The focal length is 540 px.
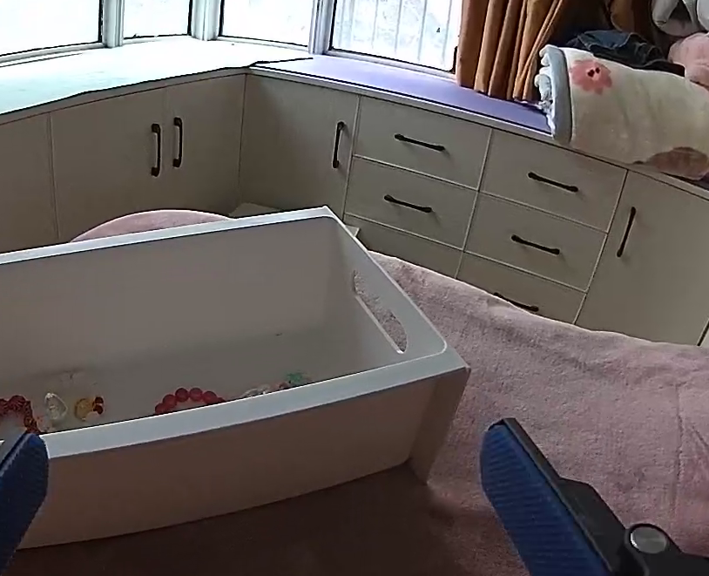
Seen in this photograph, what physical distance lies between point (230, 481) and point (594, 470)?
24.3 centimetres

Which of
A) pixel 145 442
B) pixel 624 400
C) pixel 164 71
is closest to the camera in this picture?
pixel 145 442

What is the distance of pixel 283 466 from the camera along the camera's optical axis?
27.1 centimetres

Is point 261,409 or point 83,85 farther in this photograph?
point 83,85

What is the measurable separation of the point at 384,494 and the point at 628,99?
1138 mm

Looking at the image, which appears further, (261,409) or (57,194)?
(57,194)

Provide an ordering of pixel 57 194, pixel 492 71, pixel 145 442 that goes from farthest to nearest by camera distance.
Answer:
pixel 492 71
pixel 57 194
pixel 145 442

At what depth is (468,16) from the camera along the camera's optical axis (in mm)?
1581

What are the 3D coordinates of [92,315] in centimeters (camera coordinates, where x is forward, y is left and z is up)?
(34.3, 18.2, -2.1)

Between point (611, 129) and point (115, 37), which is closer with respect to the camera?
point (611, 129)

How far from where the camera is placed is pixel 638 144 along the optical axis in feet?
3.62

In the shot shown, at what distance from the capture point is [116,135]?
3.420ft

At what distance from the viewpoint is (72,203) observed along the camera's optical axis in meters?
0.99

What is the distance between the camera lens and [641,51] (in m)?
1.10

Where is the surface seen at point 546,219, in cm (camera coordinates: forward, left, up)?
(129.7, -49.3, 16.9)

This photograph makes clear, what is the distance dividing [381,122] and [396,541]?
1.22m

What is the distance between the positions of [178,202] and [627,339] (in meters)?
1.17

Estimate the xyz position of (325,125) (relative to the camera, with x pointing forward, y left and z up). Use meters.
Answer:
(1.415, 0.072, 0.443)

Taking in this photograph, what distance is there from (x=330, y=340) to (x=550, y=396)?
0.18 m

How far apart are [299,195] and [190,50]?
67.9 cm

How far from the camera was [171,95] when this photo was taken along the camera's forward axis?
3.841ft

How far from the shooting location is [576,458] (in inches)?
13.36

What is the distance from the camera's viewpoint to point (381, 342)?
0.35m
